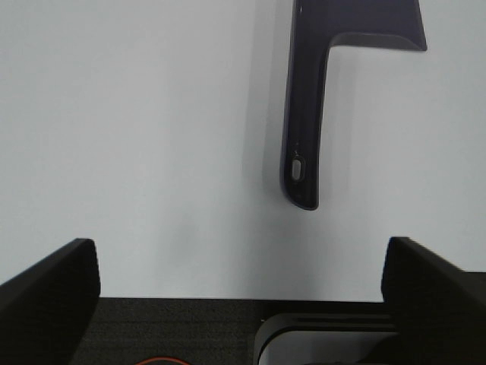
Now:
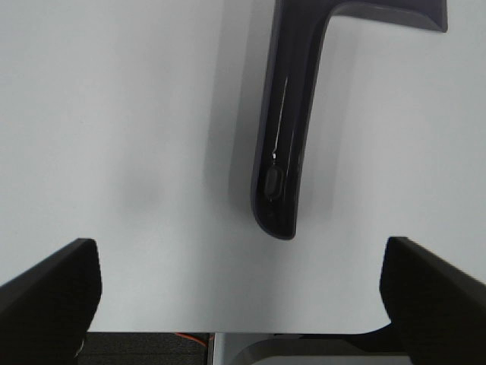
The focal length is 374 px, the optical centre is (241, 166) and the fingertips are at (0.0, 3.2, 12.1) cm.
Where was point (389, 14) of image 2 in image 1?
[376, 38]
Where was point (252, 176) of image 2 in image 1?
[280, 166]
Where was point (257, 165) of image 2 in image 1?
[283, 157]
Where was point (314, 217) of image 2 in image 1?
[334, 199]
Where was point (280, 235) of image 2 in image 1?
[306, 207]
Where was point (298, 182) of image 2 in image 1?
[317, 168]
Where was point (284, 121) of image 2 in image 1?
[302, 125]
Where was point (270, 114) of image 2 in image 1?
[291, 121]
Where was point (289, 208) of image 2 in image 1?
[312, 187]
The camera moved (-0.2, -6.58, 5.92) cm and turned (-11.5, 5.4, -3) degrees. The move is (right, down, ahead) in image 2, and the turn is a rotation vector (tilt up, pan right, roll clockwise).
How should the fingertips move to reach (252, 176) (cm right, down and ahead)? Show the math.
Same point in image 1: (280, 166)
Lens distortion: small
With the camera's turn undone = (280, 166) rotated by (11.5, -5.4, 3) degrees = (247, 91)
Disparity in y = 91 - 176 = -85 px
Pixels from centre = 91 - 166 = -75 px
Depth = (focal length · move down - pixels from centre · move ahead) / disparity = (374 · (-6.58) - (-75) · 5.92) / (-85) = (-2460.92 - (-444)) / (-85) = -2016.92 / (-85) = 23.7 cm
Right of the camera = (x - centre x) · depth / focal length = (252 - 241) · 23.7 / 374 = 0.7 cm
Down from the camera = (y - centre y) · depth / focal length = (176 - 166) · 23.7 / 374 = 0.6 cm
From the fingertips = (right, down, depth) - fingertips = (0.7, 0.6, 23.7) - (0.0, 3.2, 12.1) = (0.7, -2.6, 11.6) cm
Between the fingers? no
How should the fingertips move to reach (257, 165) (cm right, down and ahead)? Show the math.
Same point in image 1: (283, 157)
Lens distortion: small
With the camera's turn undone = (283, 157) rotated by (11.5, -5.4, 3) degrees = (250, 82)
Disparity in y = 82 - 165 = -83 px
Pixels from centre = 82 - 166 = -84 px
Depth = (focal length · move down - pixels from centre · move ahead) / disparity = (374 · (-6.58) - (-84) · 5.92) / (-83) = (-2460.92 - (-497.28)) / (-83) = -1963.64 / (-83) = 23.7 cm
Right of the camera = (x - centre x) · depth / focal length = (257 - 241) · 23.7 / 374 = 1.0 cm
Down from the camera = (y - centre y) · depth / focal length = (165 - 166) · 23.7 / 374 = -0.1 cm
From the fingertips = (right, down, depth) - fingertips = (1.0, -0.1, 23.7) - (0.0, 3.2, 12.1) = (1.0, -3.3, 11.6) cm
Between the fingers? no
